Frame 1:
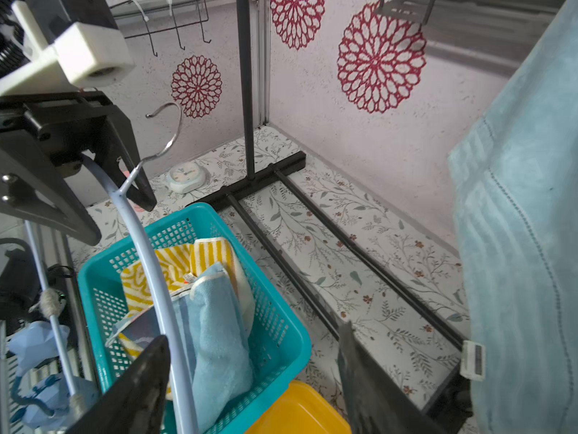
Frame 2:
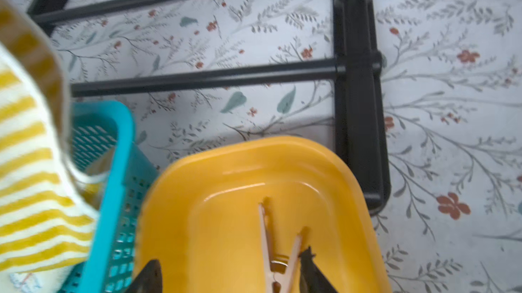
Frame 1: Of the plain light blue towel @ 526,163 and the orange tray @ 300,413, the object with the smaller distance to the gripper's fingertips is the plain light blue towel.
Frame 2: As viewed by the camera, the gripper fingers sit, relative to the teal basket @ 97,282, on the right.
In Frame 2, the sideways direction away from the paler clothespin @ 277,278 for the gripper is left.
